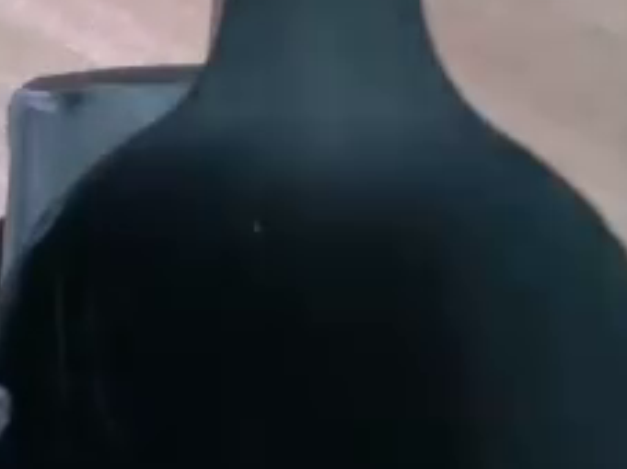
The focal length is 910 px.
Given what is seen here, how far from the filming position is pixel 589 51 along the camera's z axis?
372 mm

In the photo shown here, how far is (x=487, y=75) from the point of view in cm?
35.7

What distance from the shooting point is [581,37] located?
373 mm

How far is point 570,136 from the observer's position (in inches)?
14.13
